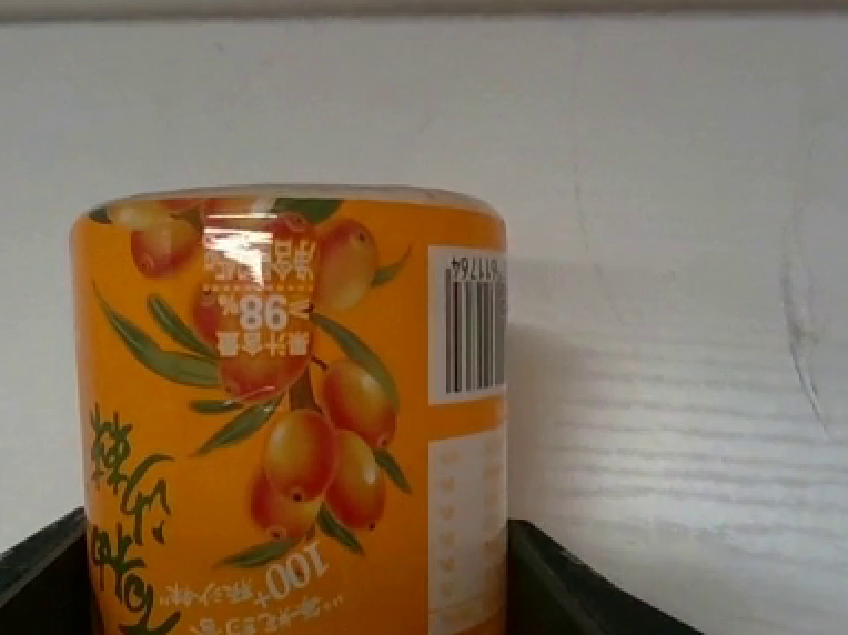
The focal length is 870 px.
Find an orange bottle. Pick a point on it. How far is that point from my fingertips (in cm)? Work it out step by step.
Where the fingertips would meet: at (303, 540), depth ≈ 14.9 cm
Orange bottle: at (291, 374), depth ≈ 10.0 cm
Forward = object depth − fingertip depth = 10.0 − 14.9 = -4.9 cm
Right of the fingertips ≈ 0.1 cm
Down from the fingertips ≈ -2.5 cm
Distance = √(forward² + right² + down²) = √((-4.9)² + 0.1² + (-2.5)²) = 5.5 cm
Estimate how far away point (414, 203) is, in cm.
10.1
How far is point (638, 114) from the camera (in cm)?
17.6
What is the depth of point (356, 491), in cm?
10.3
